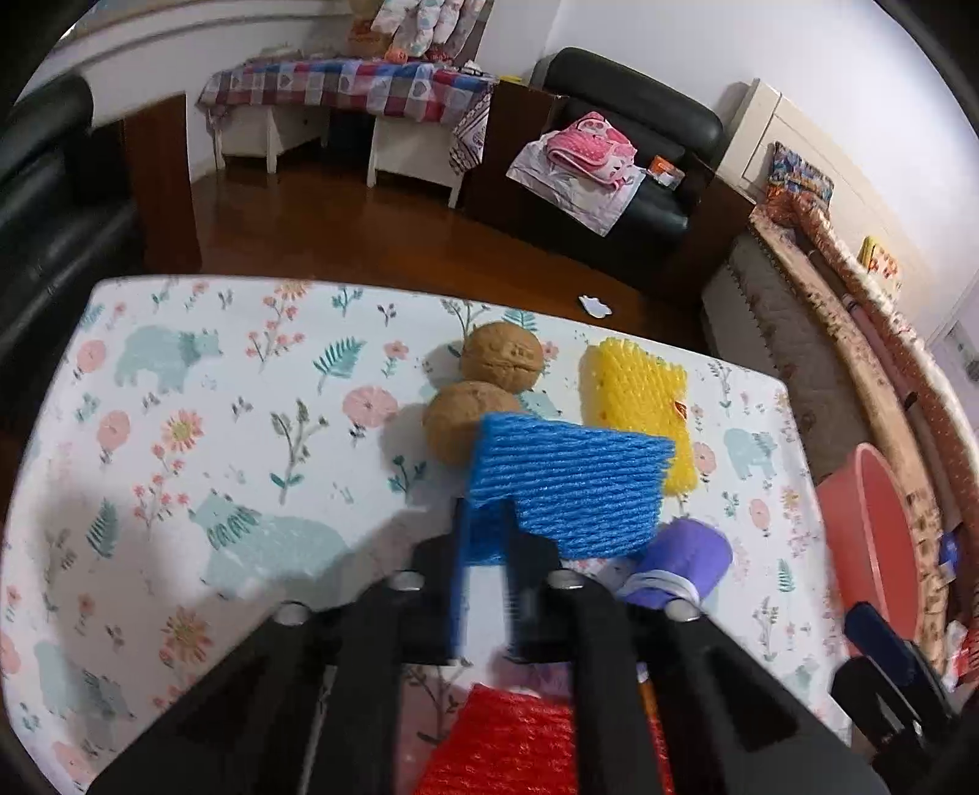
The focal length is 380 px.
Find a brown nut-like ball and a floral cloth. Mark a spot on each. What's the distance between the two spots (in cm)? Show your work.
Brown nut-like ball: pixel (450, 421), depth ≈ 13.3 cm
Floral cloth: pixel (226, 454), depth ≈ 12.5 cm
Difference across the image ≈ 9.3 cm
Depth difference = 13.3 − 12.5 = 0.8 cm
Total distance = √(difference across the image² + depth difference²) = √(9.3² + 0.8²) = 9.3 cm
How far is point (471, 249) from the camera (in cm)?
113.8
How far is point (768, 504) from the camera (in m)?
0.190
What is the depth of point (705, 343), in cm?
115.5
